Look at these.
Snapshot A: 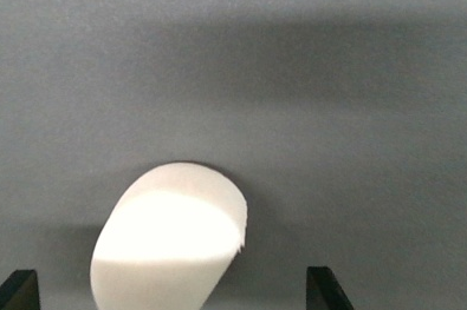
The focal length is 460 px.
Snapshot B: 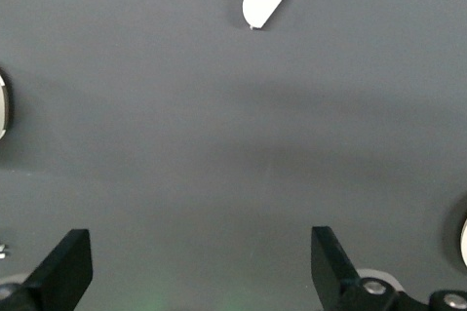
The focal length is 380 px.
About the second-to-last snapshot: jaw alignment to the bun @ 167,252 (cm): 0.1 left / 2.3 up
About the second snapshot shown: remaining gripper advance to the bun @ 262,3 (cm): 34.5
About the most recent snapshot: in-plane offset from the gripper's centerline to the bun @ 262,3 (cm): 5.7 right / 17.1 up
